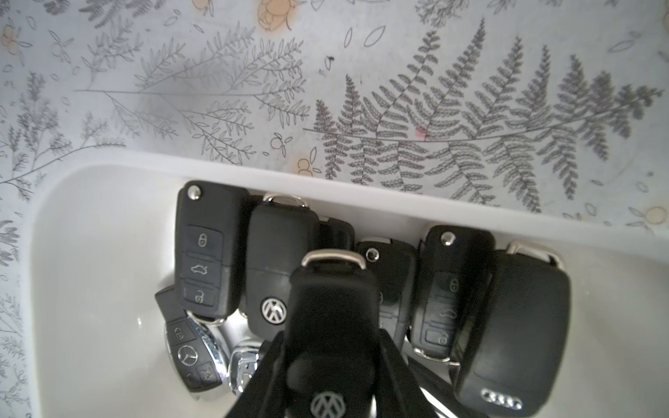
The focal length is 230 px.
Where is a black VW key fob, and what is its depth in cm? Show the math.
Location: (212, 206)
Opposite edges: (175, 248), (243, 255)
Size in the image = sqrt((243 - 175)**2 + (255 - 248)**2) = 68 px
Actual size ~ 3.4 cm
Distance from the camera = focal length * actual size / size in the image = 230 * 3.4 / 68 = 11.5 cm
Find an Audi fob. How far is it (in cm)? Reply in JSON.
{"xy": [509, 364], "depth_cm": 9.4}
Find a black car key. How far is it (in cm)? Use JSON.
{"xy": [391, 256], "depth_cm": 11.6}
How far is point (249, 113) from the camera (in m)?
0.14
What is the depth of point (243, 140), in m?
0.14
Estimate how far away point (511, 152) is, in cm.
11.8
